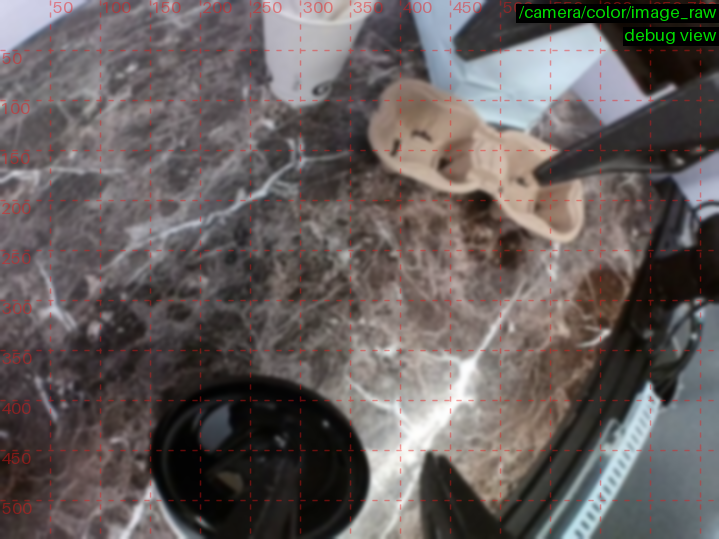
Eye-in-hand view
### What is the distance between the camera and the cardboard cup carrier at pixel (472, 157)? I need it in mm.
304

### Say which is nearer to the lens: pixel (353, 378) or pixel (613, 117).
pixel (353, 378)

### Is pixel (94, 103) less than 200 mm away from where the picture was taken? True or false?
False

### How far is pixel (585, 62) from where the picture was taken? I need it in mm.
273

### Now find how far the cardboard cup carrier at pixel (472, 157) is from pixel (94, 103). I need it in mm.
352

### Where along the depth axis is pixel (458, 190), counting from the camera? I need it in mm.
289

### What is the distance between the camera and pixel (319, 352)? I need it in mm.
275

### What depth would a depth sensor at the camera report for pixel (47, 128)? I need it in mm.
271

